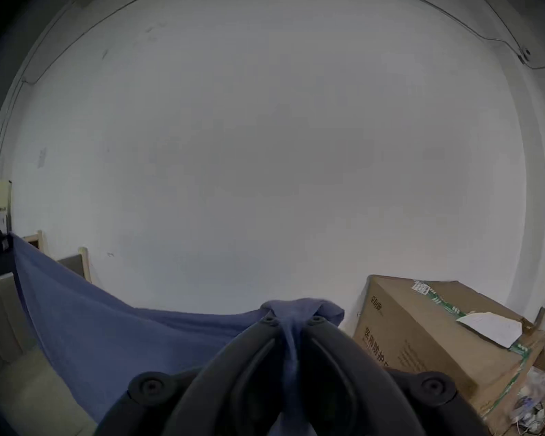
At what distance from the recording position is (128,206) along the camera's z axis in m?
0.770

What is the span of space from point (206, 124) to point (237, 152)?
0.195 meters

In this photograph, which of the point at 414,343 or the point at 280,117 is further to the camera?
the point at 280,117

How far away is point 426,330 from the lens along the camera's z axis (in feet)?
1.012

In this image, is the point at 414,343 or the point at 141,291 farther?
the point at 141,291

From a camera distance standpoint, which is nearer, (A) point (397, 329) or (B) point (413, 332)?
(B) point (413, 332)

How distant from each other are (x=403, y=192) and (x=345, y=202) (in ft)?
0.845

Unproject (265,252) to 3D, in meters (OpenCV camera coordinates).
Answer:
(-0.029, 0.129, 0.732)

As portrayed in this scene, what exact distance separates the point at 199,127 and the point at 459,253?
1.334 meters

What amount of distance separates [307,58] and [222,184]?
0.673m

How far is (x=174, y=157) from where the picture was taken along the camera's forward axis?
0.737 meters

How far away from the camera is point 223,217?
0.736 metres

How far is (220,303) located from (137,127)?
2.999 ft

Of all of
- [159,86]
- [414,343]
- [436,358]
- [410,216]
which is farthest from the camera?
[159,86]

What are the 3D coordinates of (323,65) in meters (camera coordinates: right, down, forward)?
(0.200, -0.665, 0.659)

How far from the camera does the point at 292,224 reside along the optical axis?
718 millimetres

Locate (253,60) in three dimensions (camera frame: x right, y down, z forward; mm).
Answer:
(-100, -704, 685)

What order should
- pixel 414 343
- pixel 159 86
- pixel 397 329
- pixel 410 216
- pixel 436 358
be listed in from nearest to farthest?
1. pixel 436 358
2. pixel 414 343
3. pixel 397 329
4. pixel 410 216
5. pixel 159 86

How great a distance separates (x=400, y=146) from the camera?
64.9 cm

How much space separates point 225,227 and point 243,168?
0.232 m

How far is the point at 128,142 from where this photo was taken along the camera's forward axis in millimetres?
753

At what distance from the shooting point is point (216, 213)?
0.737m

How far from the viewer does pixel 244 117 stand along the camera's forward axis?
2.312 feet
